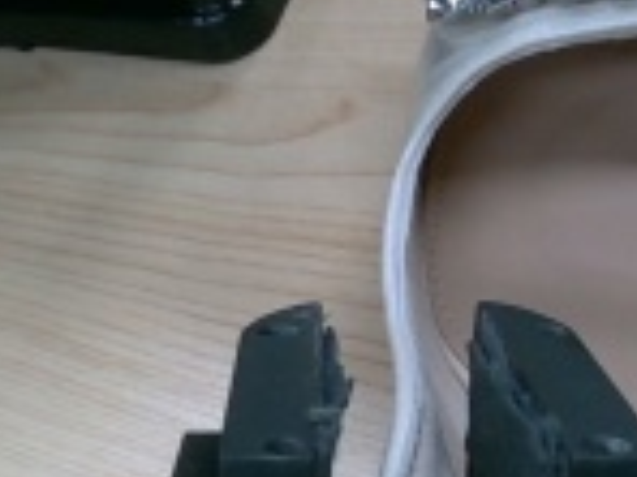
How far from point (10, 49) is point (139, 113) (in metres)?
0.051

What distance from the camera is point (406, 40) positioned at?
209 mm

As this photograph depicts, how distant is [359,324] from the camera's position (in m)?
0.177

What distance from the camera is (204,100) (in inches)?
8.64

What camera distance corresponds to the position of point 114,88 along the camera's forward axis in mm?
231

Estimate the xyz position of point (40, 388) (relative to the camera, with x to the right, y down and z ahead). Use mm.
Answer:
(-58, 31, 192)

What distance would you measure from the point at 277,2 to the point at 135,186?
0.178ft

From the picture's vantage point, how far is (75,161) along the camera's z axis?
0.222 meters

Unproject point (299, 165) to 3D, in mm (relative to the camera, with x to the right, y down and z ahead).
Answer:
(-4, -15, 201)

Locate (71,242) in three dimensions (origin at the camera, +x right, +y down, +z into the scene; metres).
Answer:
(-0.055, 0.001, 0.210)

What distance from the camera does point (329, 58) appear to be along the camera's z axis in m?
0.214

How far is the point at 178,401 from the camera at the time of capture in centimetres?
18.1

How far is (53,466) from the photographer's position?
0.182m

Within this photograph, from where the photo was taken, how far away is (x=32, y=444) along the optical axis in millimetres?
186
